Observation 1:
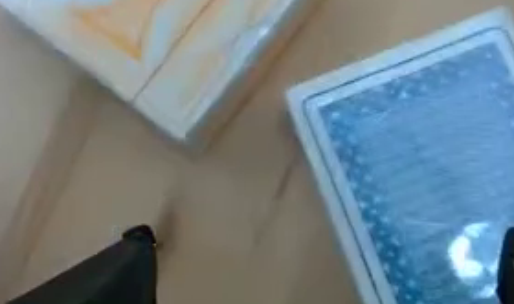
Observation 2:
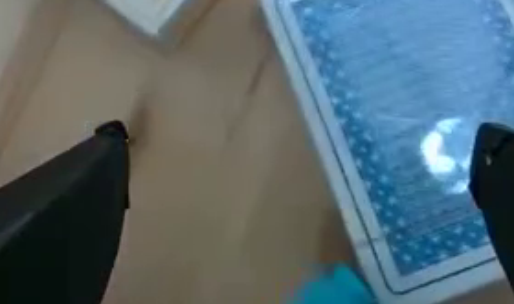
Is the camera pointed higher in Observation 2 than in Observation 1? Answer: No
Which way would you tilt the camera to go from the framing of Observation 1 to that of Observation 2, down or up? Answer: Down
